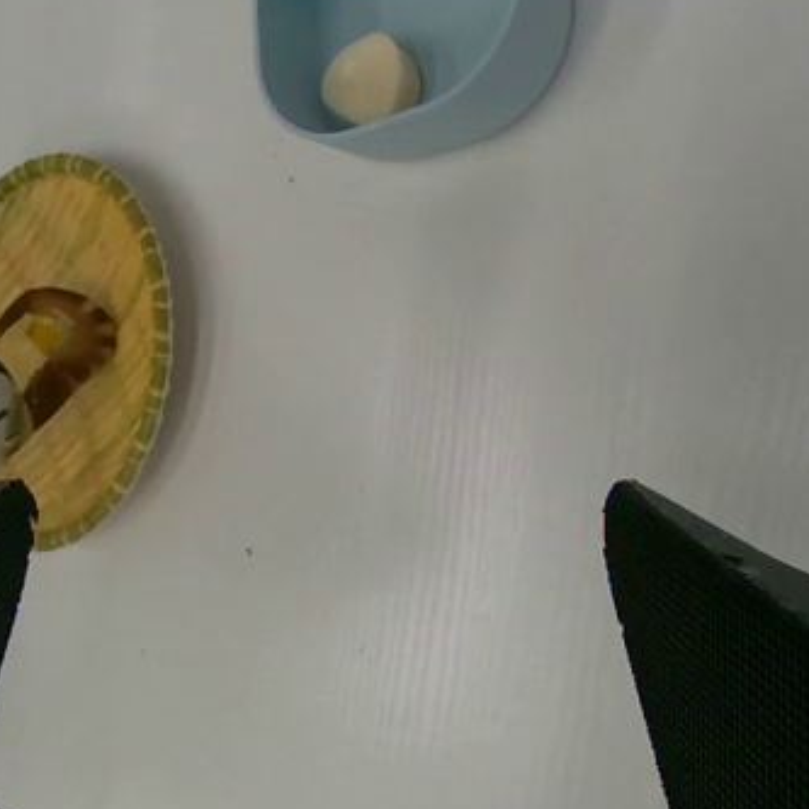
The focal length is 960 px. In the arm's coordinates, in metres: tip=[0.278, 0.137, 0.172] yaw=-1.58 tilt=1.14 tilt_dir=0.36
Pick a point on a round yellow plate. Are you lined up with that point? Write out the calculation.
Round yellow plate: at (115, 450)
Spot straight below the gripper: (655, 497)
Gap right in the picture ≈ -0.222 m
Gap up in the picture ≈ 0.018 m
Picture right, in the arm's axes = (cos(yaw), sin(yaw)) = (cos(-1.58), sin(-1.58)) = (-0.009, -1.000)
Picture up, in the arm's axes = (-sin(yaw), cos(yaw)) = (1.000, -0.009)
Move = gap right * picture right + gap up * picture up = -0.222 * (-0.009, -1.000) + 0.018 * (1.000, -0.009) = (0.020, 0.222) m
Target = tip + move = (0.278, 0.137) + (0.020, 0.222) = (0.298, 0.359) m
Distance to move = sqrt(0.020^2 + 0.222^2) = 0.223 m
Lined up (within 0.02 m)? 0.223 >= 0.02, so no
